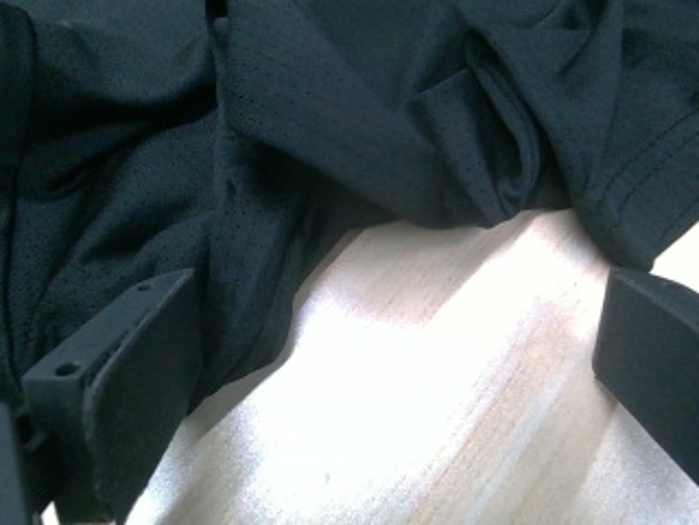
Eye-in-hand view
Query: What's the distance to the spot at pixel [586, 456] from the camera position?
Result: 3.8 inches.
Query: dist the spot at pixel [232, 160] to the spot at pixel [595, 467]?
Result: 3.8 inches.
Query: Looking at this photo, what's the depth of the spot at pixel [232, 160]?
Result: 3.8 inches.
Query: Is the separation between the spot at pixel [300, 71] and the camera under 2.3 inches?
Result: No.
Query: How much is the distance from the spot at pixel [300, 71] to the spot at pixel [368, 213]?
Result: 1.4 inches.
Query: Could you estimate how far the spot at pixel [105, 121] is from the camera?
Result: 4.3 inches.
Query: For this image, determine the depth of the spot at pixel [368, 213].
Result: 4.2 inches.
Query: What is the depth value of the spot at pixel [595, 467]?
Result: 3.8 inches.
